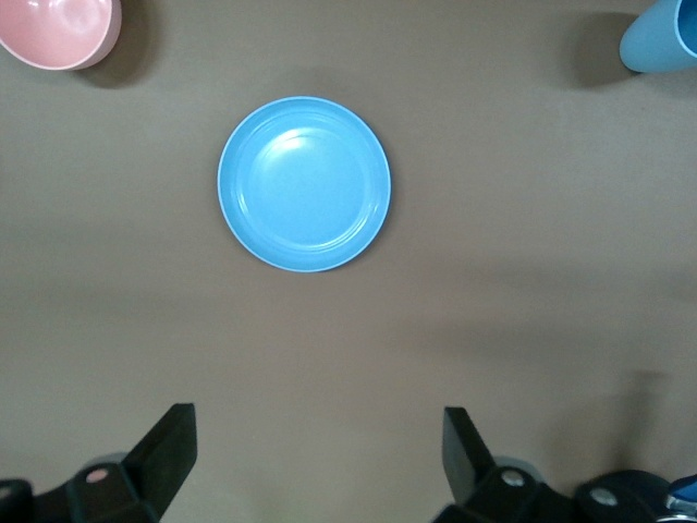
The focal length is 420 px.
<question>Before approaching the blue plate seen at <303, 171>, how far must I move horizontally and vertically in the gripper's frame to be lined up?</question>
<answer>The in-plane displacement from the gripper axis to the blue plate seen at <303, 171> amounts to 1.7 in left and 5.0 in up.</answer>
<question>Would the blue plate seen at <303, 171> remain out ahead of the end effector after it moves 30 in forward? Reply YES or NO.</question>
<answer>NO.</answer>
